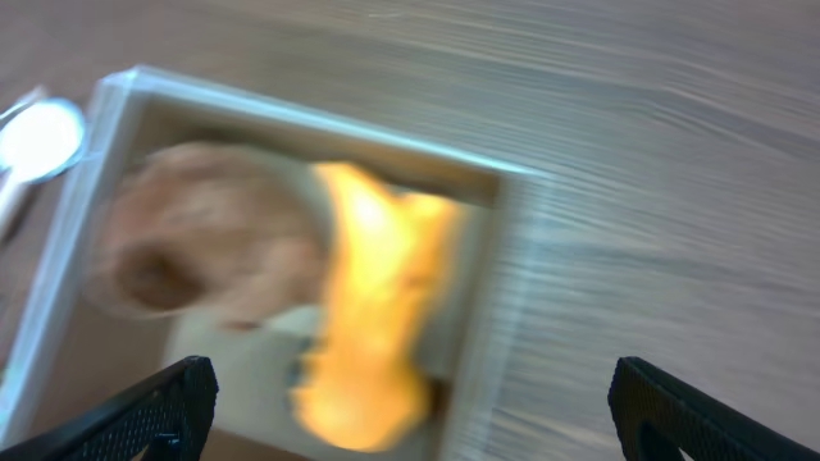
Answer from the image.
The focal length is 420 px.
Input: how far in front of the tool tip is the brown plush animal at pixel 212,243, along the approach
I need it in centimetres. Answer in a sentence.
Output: In the gripper's forward direction, the gap from the tips to the brown plush animal at pixel 212,243 measures 8.8 centimetres.
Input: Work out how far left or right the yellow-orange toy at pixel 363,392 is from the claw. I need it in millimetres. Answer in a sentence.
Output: The lateral move that lines the hand up with the yellow-orange toy at pixel 363,392 is 21 millimetres to the left.
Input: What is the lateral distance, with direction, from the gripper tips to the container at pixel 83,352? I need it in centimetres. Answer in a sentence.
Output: To be in line with the container at pixel 83,352, the fingertips should slide 16.2 centimetres to the left.
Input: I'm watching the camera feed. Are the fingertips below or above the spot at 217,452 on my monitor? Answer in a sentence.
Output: The fingertips appear above the spot at 217,452 in the 2D image.
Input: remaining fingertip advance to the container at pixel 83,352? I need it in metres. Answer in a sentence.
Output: Along the tool axis, the container at pixel 83,352 sits beyond the tool tip by 0.089 metres.
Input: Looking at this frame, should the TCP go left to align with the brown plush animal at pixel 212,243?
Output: Yes.
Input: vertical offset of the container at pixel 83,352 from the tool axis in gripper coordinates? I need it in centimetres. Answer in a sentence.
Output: The up/down offset of the container at pixel 83,352 from the tool axis, in the gripper's frame, is 7.1 centimetres down.
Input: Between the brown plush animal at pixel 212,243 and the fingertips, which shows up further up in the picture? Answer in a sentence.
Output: In the picture, the brown plush animal at pixel 212,243 appears further up.
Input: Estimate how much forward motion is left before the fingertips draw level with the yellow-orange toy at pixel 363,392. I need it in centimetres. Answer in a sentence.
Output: Counting only the direction the gripper points, the yellow-orange toy at pixel 363,392 is ahead of the jaw tips by 7.8 centimetres.
